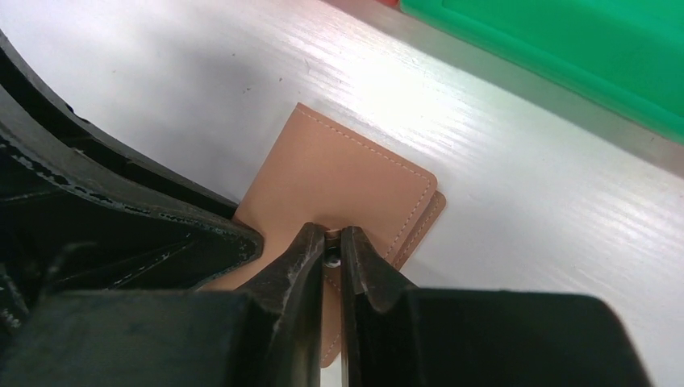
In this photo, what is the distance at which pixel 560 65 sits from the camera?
120mm

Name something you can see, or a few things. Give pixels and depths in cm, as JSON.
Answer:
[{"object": "card holder", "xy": [338, 172], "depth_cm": 15.1}]

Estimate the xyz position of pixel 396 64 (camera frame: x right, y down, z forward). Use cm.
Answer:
(2.6, -5.9, 16.1)

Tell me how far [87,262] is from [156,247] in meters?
0.020

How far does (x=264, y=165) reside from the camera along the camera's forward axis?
0.522ft

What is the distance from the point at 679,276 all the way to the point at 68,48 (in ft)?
1.056

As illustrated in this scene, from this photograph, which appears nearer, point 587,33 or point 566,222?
point 587,33

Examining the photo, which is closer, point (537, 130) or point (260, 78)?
point (537, 130)

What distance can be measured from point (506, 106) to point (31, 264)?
7.02 inches

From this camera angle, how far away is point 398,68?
161 mm

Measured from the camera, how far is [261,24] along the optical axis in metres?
0.172

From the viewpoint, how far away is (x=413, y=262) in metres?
0.165

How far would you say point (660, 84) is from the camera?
0.109 meters

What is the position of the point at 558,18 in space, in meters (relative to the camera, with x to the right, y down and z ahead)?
(0.070, -0.056, 0.110)

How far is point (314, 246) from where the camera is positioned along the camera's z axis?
11.6 cm

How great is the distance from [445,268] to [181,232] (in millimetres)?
115

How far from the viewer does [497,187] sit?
156 mm

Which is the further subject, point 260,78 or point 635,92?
point 260,78
